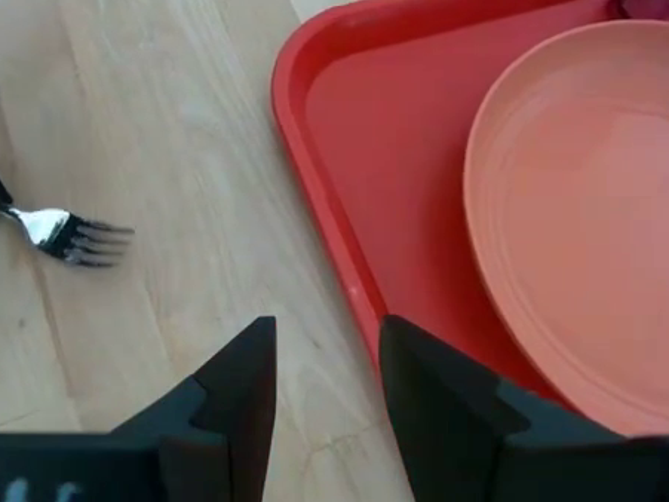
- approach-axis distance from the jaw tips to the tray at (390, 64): 0.218 m
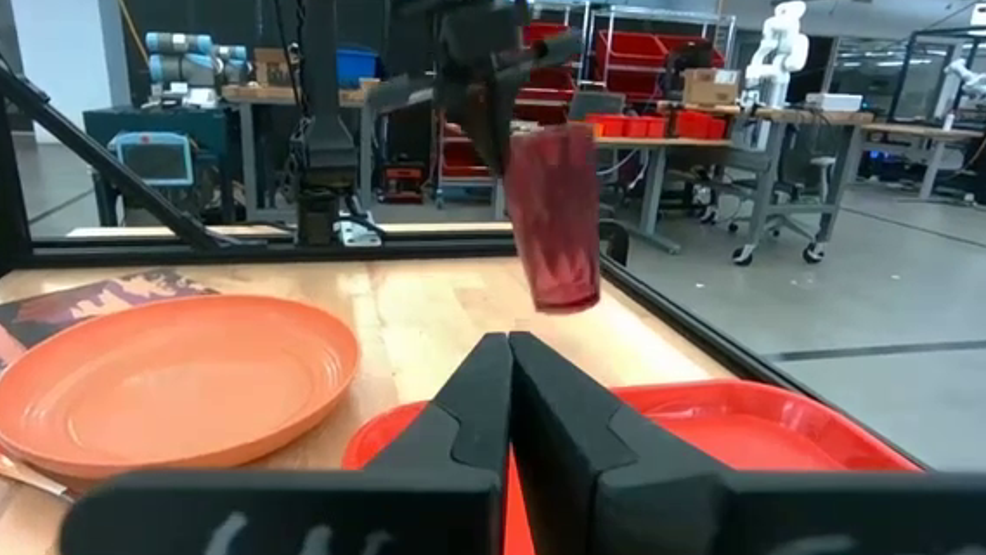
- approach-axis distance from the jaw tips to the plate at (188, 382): 0.286 m
